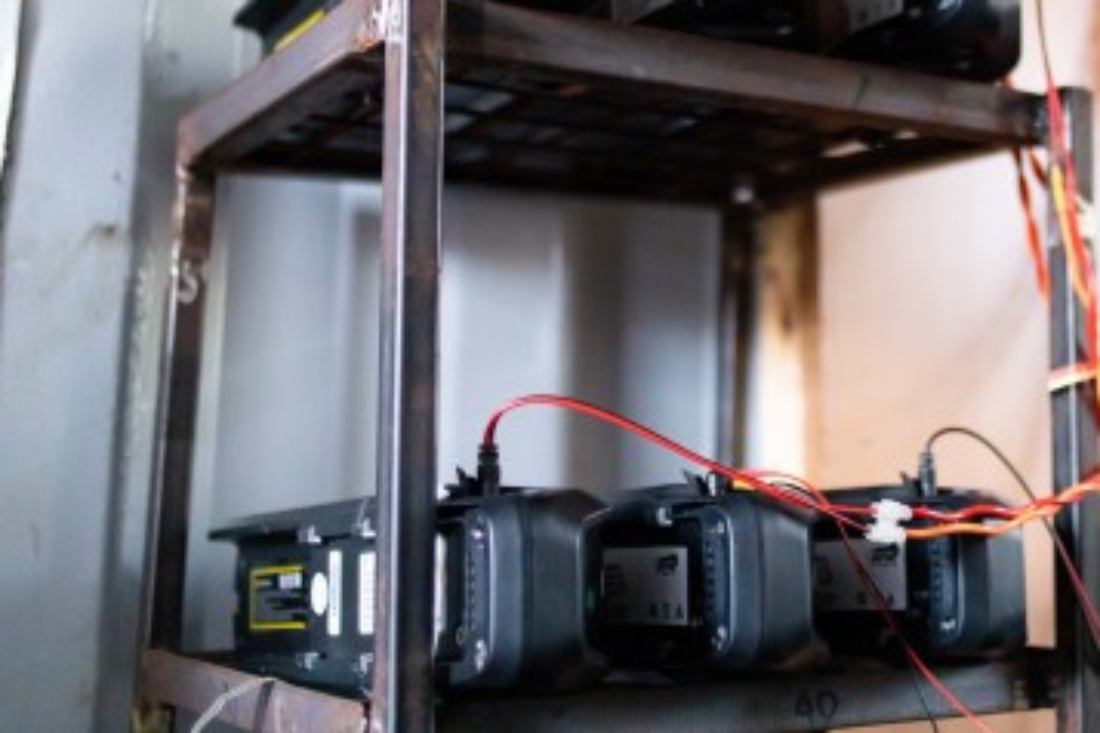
Side to side, the width of the black plastic casing at pixel (472, 592) is about 0.09 metres.
Taking its longest dimension, the upper shelf at pixel (605, 109) measures about 0.49 metres.
Ranking the black plastic casing at pixel (472, 592) and the black wire at pixel (1046, 522) by depth, the farther comes out as the black wire.
The actual distance between the black wire at pixel (1046, 522) and the vertical metal post at pixel (180, 414) is close to 0.54 metres.
The black plastic casing at pixel (472, 592) lies at a distance from the upper shelf at pixel (605, 109) of about 0.39 metres.
